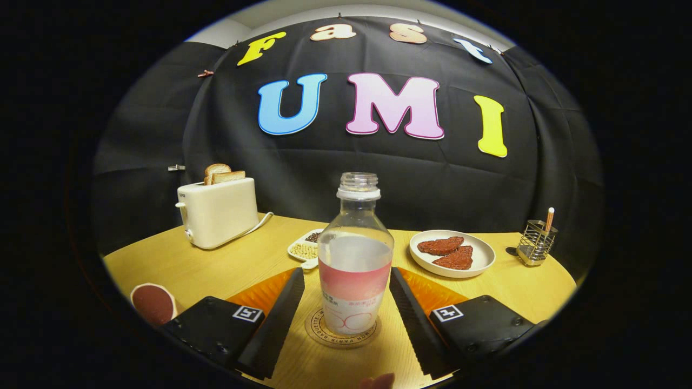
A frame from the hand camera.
Could you work out the distance between the surface at (308,181) and the surface at (436,271)?
Answer: about 19.8 inches
Can you tell if the surface at (437,135) is more than 10 inches away from the camera?
Answer: yes
depth from camera for the surface at (305,245)
Answer: about 12.8 inches
